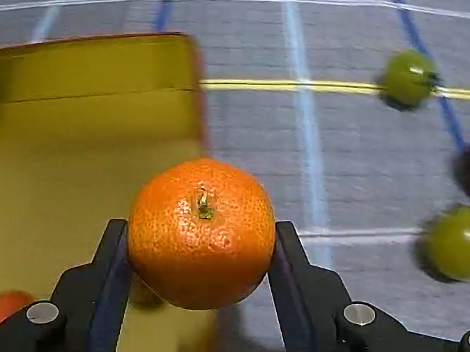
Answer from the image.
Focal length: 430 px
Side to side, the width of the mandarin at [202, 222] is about 3.7 centimeters.
